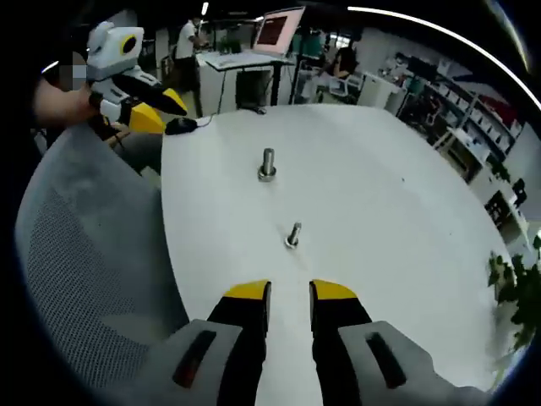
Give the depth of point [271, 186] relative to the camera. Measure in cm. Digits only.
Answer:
35.5
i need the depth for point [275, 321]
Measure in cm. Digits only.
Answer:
20.3
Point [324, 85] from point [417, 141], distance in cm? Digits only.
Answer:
182.4
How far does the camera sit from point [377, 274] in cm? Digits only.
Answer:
26.1
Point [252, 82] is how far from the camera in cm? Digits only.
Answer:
178.9
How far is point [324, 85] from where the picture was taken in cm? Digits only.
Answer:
201.0
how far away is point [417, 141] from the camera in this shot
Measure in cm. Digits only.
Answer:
70.1
